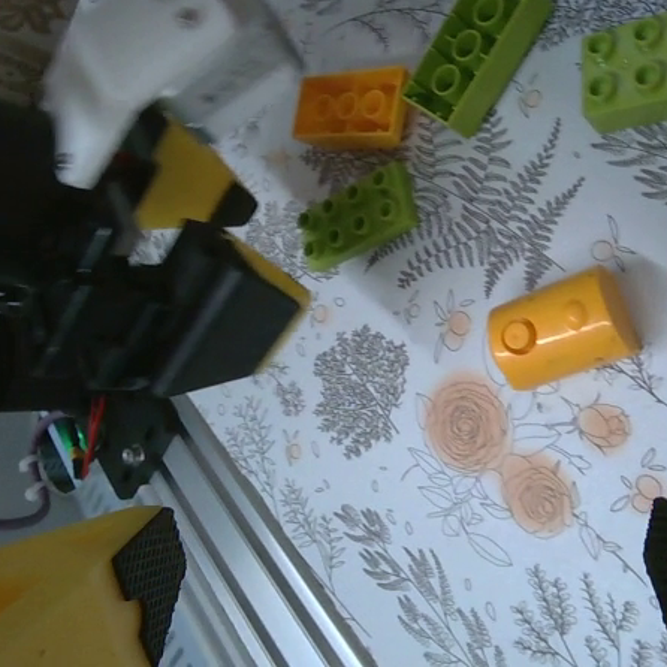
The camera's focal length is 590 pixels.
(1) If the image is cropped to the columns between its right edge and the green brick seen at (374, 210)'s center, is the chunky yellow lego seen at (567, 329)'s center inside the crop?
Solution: Yes.
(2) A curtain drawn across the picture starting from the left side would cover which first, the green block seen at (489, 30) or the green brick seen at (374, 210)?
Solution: The green brick.
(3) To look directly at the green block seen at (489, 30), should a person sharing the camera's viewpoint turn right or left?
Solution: Right.
